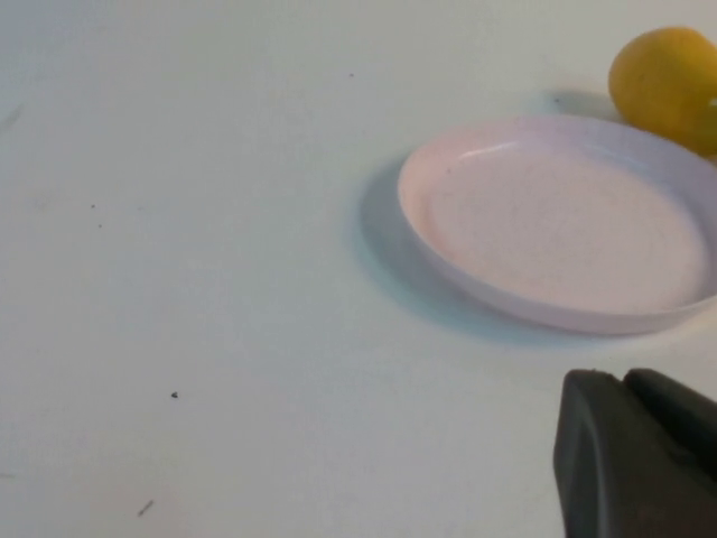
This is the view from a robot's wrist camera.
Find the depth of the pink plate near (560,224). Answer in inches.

It's about 14.7 in away.

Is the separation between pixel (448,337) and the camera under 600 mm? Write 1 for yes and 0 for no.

1

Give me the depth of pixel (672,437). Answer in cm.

Somewhere near 8.7 cm.

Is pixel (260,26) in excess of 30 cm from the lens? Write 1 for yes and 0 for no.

1

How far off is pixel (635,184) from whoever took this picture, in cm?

It's about 40.3 cm away.

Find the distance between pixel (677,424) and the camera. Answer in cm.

It's about 9.0 cm away.

